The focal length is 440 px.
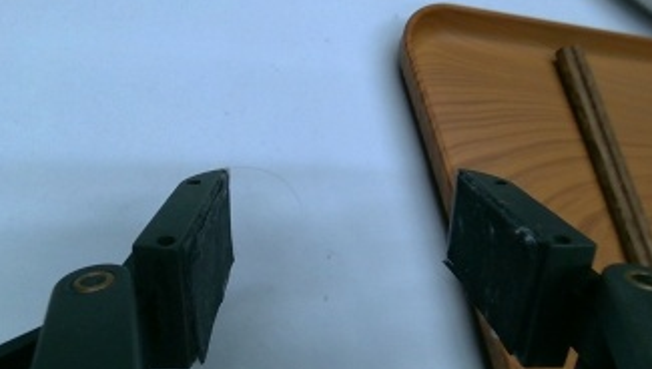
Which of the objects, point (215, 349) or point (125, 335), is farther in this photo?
point (215, 349)

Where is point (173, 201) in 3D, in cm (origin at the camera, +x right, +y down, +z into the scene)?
(-3.0, 0.3, 8.6)

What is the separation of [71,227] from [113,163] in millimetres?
22

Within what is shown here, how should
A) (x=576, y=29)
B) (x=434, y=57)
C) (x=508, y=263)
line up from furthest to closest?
(x=576, y=29), (x=434, y=57), (x=508, y=263)

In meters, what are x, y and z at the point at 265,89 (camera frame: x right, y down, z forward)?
(-0.022, -0.034, 0.158)

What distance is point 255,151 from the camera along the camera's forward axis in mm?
143

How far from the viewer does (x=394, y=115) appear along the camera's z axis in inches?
6.98

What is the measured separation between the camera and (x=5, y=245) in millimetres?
105

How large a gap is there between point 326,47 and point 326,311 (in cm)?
10.9

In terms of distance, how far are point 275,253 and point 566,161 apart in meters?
0.136

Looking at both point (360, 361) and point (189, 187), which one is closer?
point (189, 187)

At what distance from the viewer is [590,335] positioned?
0.233ft

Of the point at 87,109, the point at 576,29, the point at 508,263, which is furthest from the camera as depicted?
the point at 576,29

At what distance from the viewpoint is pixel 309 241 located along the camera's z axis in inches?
5.35

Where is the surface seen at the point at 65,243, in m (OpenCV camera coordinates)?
(-0.068, 0.015, 0.110)

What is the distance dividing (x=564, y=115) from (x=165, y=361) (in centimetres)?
20.0

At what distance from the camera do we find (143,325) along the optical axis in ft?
0.215

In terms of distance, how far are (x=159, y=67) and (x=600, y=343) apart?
0.141 meters

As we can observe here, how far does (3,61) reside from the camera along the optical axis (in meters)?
0.128

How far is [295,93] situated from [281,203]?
0.048 meters

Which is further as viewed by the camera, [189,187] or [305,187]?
[305,187]

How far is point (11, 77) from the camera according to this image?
0.126 metres

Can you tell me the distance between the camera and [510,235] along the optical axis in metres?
0.082
